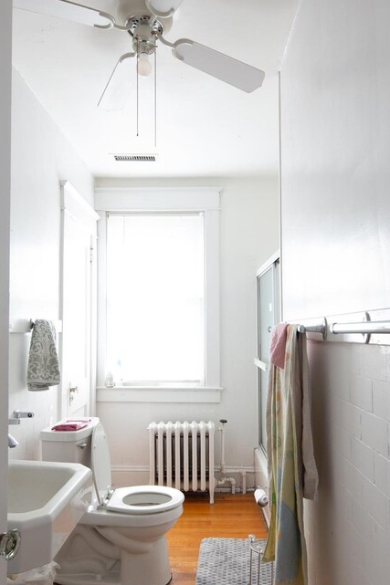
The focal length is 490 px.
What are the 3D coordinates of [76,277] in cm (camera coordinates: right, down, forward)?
(-85, -10, 355)

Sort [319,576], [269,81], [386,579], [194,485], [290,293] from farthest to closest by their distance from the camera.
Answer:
[194,485]
[269,81]
[290,293]
[319,576]
[386,579]

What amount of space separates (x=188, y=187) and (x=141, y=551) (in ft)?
9.11

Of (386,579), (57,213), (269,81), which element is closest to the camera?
(386,579)

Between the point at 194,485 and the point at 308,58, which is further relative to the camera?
the point at 194,485

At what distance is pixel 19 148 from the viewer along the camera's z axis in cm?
254

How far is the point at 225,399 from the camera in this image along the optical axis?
13.2 ft

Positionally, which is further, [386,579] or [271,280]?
[271,280]

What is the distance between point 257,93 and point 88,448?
212cm

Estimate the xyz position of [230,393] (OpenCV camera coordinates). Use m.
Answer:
(0.29, 0.84, 4.02)

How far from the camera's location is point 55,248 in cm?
307

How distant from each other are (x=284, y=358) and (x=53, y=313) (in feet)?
5.80

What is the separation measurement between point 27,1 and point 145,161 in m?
2.09

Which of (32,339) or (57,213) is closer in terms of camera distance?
(32,339)

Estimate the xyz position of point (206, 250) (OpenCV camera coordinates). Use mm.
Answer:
(99, -342, 4103)

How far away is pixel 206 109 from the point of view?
2.90 m

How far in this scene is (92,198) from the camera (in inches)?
162

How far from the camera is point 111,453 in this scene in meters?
3.97

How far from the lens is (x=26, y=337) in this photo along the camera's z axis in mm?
2572

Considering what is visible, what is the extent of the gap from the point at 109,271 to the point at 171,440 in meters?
1.47

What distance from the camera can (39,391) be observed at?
2633 mm

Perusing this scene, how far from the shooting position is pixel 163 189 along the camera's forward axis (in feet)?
13.7

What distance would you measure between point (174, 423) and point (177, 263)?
1.32m
